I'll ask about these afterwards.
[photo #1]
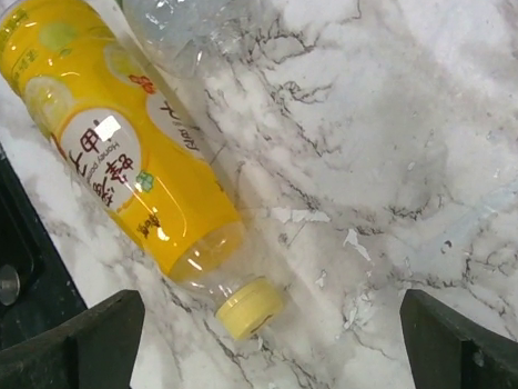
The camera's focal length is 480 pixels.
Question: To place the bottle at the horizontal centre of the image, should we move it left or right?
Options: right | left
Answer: right

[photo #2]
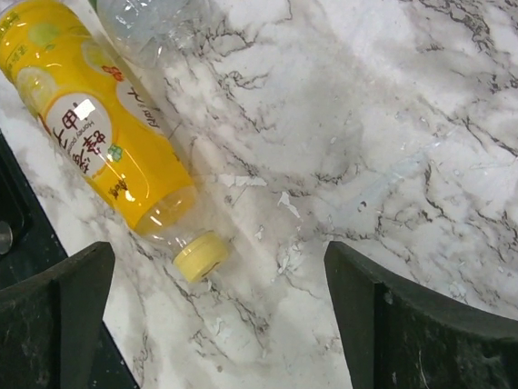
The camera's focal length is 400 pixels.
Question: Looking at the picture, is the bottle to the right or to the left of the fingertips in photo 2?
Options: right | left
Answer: left

